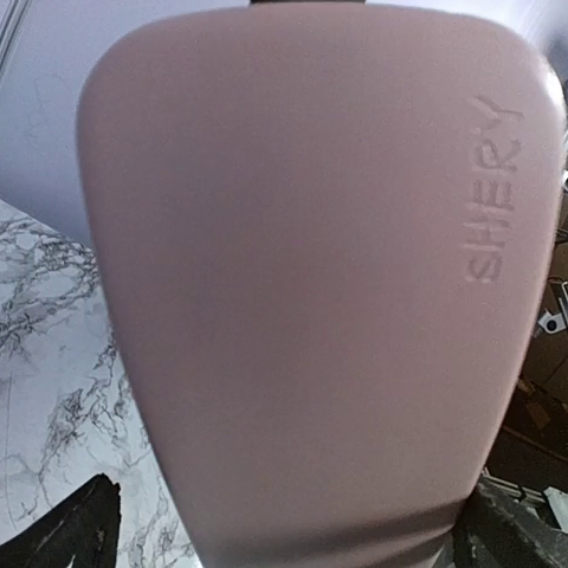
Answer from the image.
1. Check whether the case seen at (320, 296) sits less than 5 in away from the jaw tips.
yes
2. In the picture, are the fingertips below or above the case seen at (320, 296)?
below
